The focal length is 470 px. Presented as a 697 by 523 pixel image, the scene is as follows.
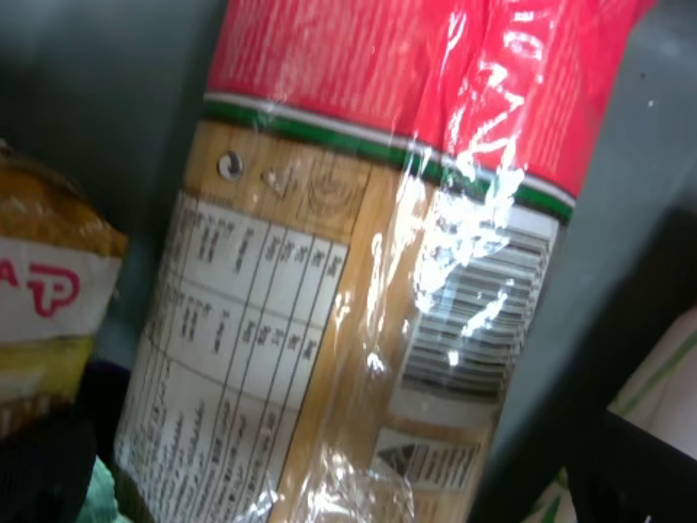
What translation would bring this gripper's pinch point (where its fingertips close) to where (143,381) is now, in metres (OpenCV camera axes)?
(-0.038, -0.009, 0.003)

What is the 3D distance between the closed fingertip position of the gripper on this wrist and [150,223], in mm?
64

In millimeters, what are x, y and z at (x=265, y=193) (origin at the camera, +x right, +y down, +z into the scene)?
(-16, -12, 86)

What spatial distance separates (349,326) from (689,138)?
10.0 cm

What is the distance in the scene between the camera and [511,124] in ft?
0.281

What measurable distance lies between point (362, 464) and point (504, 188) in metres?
0.058

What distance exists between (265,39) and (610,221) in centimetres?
9.6

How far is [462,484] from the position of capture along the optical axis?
10.1 cm

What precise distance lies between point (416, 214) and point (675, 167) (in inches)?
3.19

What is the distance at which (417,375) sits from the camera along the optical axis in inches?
3.52

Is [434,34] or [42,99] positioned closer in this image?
[434,34]

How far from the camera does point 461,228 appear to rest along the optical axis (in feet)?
0.282

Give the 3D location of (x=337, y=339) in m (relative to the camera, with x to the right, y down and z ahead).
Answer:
(-0.002, 0.014, 0.087)

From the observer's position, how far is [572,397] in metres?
0.128

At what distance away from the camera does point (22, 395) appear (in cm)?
8.0

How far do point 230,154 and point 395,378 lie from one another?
0.052 metres

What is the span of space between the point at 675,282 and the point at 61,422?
0.143 meters

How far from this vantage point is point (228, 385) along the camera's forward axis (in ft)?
0.292

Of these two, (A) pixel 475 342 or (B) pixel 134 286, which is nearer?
(A) pixel 475 342

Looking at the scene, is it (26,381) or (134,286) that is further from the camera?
(134,286)

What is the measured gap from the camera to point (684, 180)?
0.401 feet

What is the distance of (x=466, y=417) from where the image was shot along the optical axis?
0.095 m

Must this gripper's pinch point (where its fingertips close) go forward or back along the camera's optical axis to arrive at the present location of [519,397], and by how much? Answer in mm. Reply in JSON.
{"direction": "forward", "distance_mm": 33}

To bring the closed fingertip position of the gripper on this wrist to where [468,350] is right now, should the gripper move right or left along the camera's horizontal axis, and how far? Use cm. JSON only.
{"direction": "right", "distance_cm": 2.9}

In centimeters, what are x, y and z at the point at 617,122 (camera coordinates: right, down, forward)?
(6.7, -3.5, 12.1)
